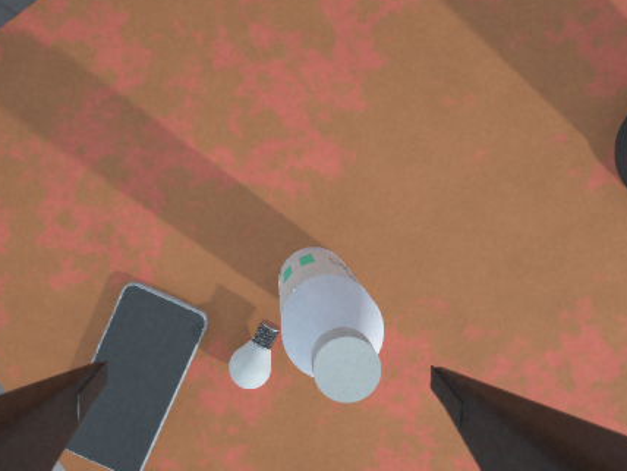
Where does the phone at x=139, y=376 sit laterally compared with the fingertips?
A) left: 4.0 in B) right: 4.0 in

A

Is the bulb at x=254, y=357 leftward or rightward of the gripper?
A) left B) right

A

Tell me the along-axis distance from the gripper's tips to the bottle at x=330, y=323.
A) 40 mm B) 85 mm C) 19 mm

B

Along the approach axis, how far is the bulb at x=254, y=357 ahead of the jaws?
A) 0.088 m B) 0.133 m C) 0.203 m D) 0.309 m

C

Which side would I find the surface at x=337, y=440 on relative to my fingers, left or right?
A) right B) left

A

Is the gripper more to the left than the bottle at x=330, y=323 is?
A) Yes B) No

A

